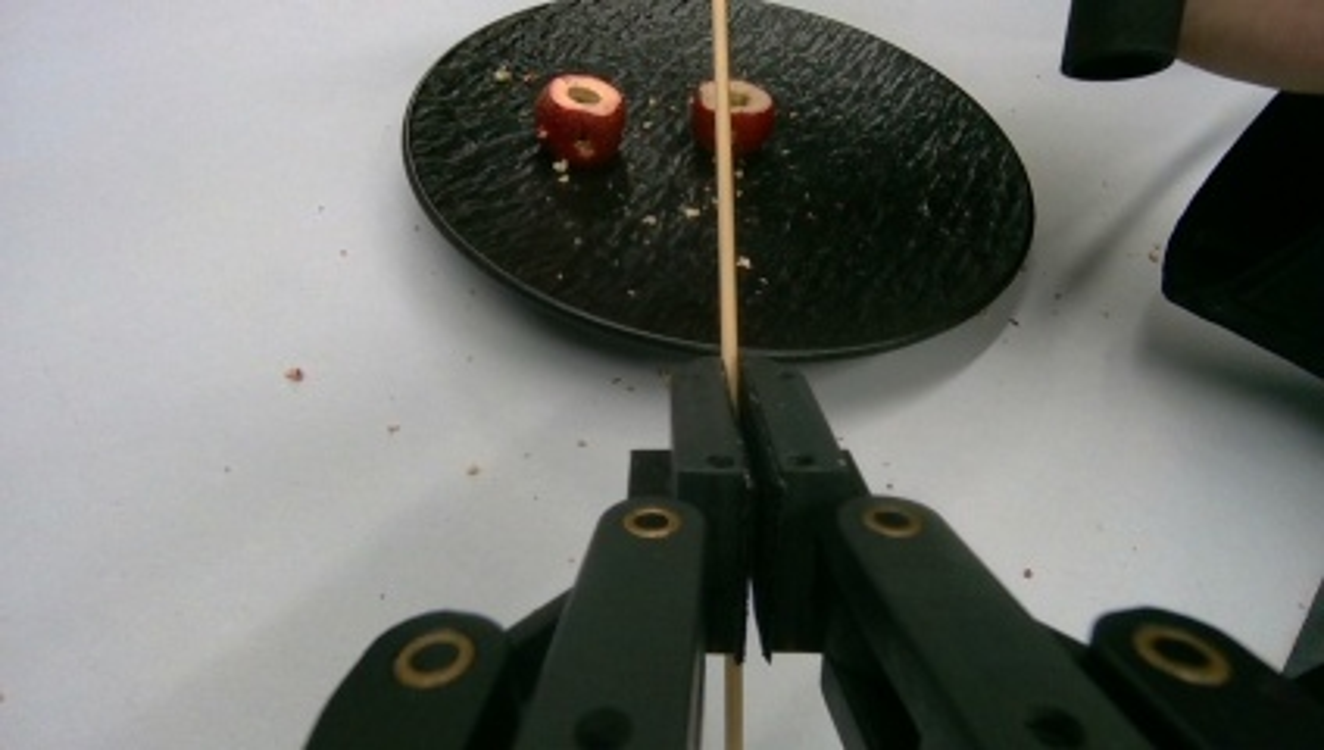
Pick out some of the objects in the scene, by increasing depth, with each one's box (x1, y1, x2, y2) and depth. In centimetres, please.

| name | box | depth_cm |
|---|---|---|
| red cored fruit piece | [534, 75, 628, 169] | 21.4 |
| black round plate | [403, 0, 1034, 359] | 22.9 |
| red cored fruit piece | [690, 78, 774, 156] | 23.0 |

